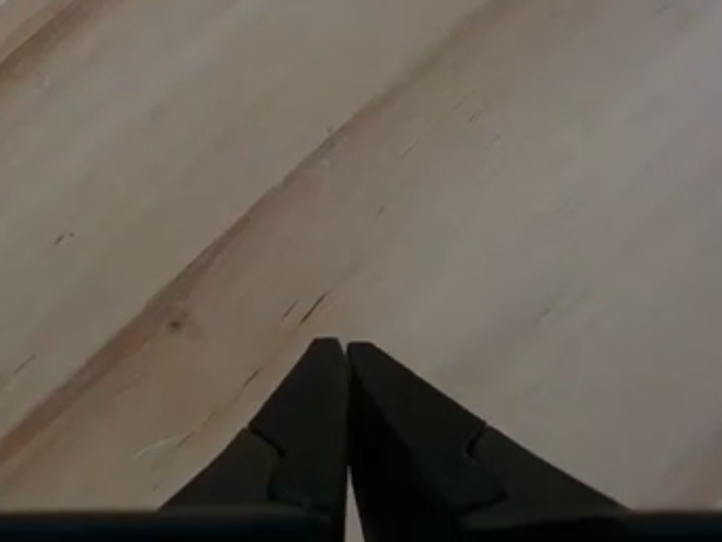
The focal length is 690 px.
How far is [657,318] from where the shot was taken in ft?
0.638

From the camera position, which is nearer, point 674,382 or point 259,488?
point 259,488

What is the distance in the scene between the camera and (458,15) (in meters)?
0.196

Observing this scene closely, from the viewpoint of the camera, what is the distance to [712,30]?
0.202 meters

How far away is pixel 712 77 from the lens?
0.660ft

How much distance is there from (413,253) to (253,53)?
2.83 inches

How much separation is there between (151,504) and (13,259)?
0.077 m

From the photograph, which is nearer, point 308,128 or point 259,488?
point 259,488

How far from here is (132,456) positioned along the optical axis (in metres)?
0.179

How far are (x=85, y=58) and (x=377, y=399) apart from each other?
0.151 meters

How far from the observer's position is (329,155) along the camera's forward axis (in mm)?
190

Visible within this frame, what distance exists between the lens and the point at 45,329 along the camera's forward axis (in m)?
0.180

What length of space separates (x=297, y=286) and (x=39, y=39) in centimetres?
10.3

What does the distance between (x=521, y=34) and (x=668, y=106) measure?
0.045 metres

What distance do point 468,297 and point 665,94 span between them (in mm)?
79

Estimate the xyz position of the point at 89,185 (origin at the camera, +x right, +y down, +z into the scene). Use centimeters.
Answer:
(-7.6, -2.4, 18.4)

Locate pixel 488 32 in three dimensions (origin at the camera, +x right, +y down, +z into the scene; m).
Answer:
(0.035, -0.067, 0.197)

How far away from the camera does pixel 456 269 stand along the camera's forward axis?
191 mm

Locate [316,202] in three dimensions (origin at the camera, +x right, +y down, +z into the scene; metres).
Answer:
(-0.013, -0.019, 0.189)

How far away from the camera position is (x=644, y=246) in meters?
0.196
